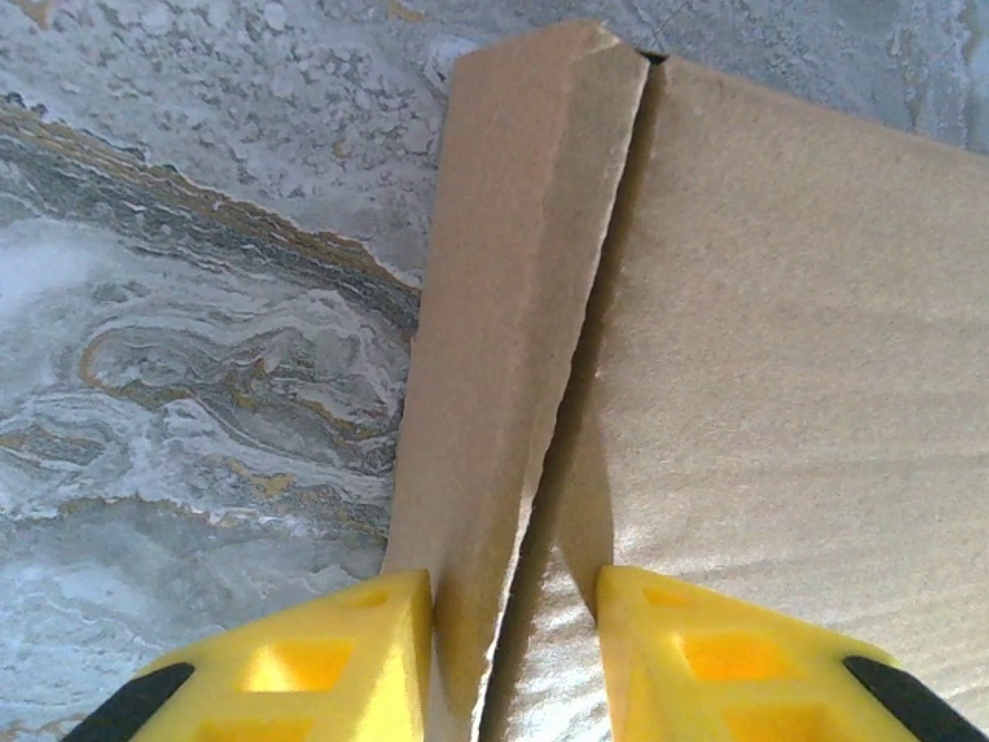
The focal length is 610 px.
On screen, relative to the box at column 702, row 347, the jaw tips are lower.
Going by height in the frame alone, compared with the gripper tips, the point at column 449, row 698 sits lower.
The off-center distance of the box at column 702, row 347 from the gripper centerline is 3 centimeters right.
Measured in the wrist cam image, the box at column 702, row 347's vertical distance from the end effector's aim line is 4 centimeters up.
